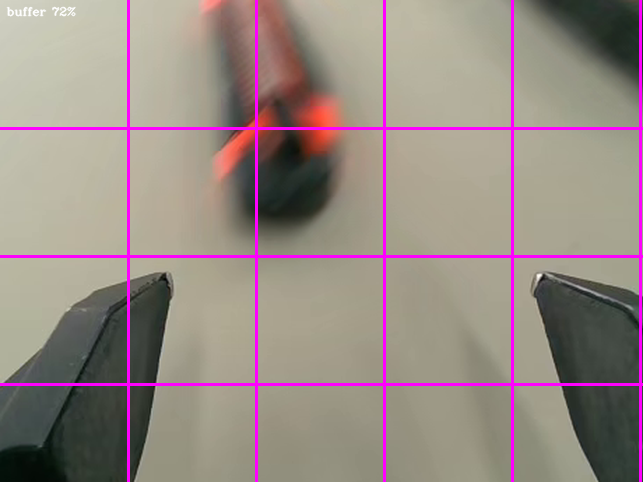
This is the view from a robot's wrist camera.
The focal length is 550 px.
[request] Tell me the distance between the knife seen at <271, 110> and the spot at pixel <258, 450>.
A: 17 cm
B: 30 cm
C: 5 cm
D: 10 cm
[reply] D
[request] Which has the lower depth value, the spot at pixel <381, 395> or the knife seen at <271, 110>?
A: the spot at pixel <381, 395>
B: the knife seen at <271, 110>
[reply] A
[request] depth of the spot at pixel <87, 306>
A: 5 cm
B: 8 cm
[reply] B
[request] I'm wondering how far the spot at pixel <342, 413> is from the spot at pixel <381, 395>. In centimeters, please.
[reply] 1 cm.
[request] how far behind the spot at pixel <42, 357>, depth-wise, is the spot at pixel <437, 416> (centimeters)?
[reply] 5 cm.
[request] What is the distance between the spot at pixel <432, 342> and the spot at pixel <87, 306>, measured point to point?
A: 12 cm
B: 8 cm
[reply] B
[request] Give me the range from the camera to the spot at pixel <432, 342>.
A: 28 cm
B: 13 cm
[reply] B
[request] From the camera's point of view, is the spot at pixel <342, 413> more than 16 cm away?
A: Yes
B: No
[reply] B
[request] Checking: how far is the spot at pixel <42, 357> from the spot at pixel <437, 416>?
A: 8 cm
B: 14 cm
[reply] A
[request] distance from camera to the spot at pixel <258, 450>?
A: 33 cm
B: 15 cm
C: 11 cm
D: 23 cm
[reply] C
